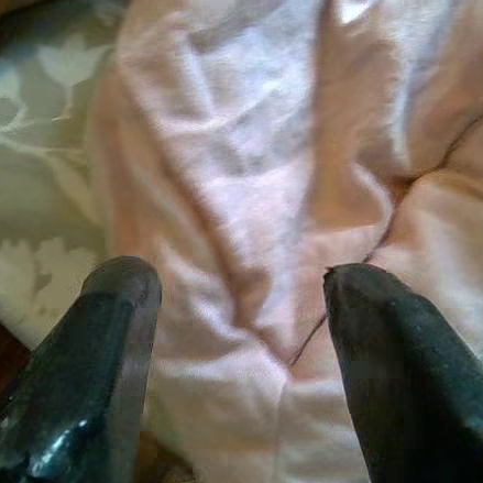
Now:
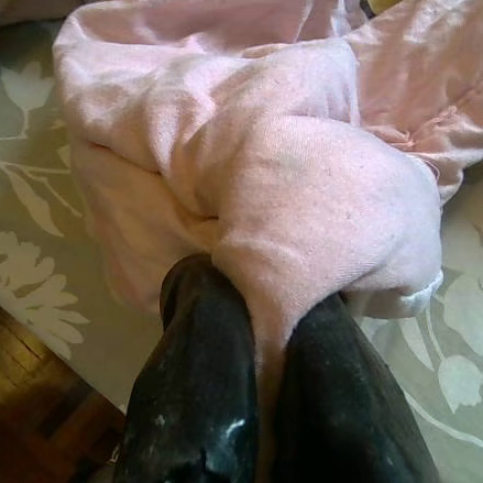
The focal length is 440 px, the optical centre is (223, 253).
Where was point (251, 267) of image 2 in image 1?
moved
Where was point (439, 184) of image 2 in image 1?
out of view
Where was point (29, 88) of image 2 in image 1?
[71, 62]
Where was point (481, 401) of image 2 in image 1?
out of view
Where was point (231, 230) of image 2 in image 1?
moved
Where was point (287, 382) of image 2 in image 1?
on the gripper
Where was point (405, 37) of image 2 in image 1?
out of view
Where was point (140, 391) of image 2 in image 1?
on the gripper
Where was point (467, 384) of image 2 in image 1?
out of view
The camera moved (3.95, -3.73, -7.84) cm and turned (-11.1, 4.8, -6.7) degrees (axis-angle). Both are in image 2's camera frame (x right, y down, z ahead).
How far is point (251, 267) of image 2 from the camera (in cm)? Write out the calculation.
In image 1: it moved, so can't triangulate
Depth by eye ≈ 6.7 cm
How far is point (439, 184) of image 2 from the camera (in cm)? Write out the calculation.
In image 1: out of view, so can't triangulate
Depth by eye ≈ 18.0 cm
